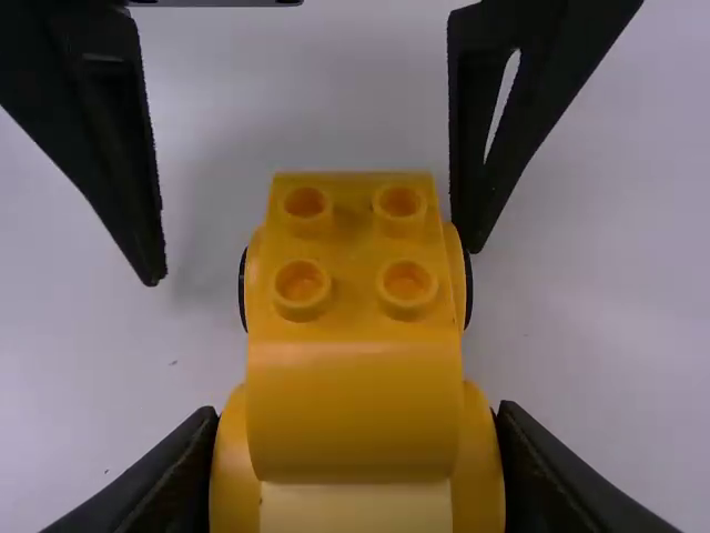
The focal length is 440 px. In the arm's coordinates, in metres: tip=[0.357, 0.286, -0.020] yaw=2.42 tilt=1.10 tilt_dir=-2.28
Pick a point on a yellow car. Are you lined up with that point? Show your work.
Yellow car: at (352, 389)
Going straight down, the gripper lands at: (359, 431)
Offset right in the picture ≈ -0.001 m
Offset up in the picture ≈ -0.003 m
Picture right, in the arm's axes = (cos(yaw), sin(yaw)) = (cos(2.42), sin(2.42)) = (-0.751, 0.661)
Picture up, in the arm's axes = (-sin(yaw), cos(yaw)) = (-0.661, -0.751)
Move = offset right × picture right + offset up × picture up = -0.001 × (-0.751, 0.661) + (-0.003) × (-0.661, -0.751) = (0.003, 0.002) m
Target = tip + move = (0.357, 0.286) + (0.003, 0.002) = (0.360, 0.288) m
Distance to move = √(0.003² + 0.002²) = 0.004 m
Lined up (within 0.02 m)? 0.004 < 0.02, so yes
